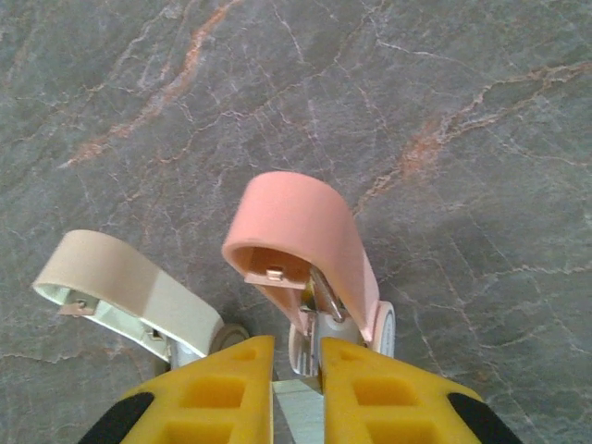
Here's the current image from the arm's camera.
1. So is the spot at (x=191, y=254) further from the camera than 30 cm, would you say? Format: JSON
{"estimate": false}
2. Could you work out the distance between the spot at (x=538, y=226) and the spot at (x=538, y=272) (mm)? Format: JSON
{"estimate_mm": 14}
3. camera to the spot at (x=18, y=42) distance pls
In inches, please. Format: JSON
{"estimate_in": 8.7}
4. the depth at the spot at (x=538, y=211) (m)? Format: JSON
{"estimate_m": 0.107}
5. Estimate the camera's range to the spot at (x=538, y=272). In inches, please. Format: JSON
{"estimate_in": 4.1}
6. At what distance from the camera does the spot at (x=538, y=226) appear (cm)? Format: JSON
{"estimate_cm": 10.6}
